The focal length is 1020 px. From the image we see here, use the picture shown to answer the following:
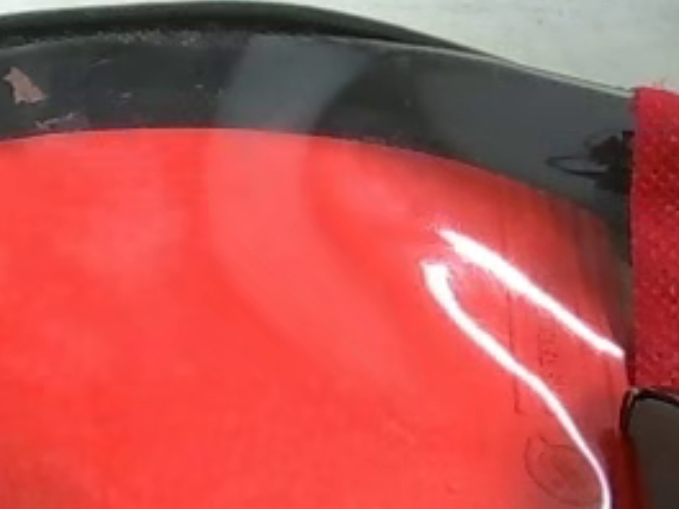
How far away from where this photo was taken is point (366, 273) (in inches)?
4.72

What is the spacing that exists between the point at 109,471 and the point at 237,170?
4.2cm

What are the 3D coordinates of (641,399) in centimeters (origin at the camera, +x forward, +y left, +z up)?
(10.9, -3.1, -1.5)

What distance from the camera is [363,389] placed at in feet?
0.37

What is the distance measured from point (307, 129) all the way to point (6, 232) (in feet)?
0.13

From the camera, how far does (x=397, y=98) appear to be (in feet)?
0.45

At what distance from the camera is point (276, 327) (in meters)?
0.12

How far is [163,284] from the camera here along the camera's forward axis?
11.9 centimetres

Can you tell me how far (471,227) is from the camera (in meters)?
0.12

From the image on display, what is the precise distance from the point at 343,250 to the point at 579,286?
2.7cm

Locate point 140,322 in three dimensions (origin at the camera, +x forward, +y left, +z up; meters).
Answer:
(0.116, 0.023, -0.008)

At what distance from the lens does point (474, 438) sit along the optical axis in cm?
11.1

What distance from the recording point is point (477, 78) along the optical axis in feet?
0.45

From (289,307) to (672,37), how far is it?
0.08 m

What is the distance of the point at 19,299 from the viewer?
0.12 metres

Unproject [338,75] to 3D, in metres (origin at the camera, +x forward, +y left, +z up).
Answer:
(0.138, 0.001, 0.024)

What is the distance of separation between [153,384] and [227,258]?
0.72 inches
